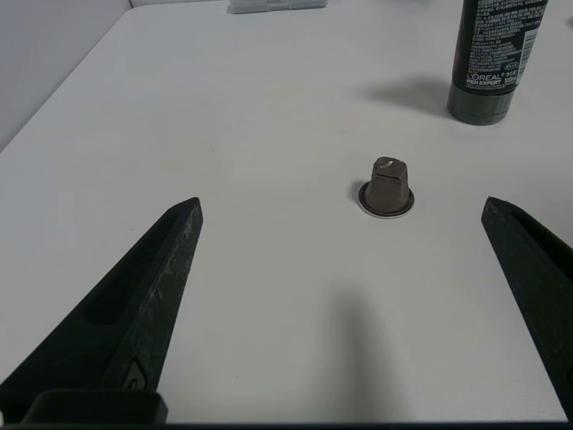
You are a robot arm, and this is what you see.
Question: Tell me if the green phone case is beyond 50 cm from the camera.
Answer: I don't see a green phone case.

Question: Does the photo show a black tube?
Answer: yes

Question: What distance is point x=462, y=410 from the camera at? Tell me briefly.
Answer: It's 19.1 cm away.

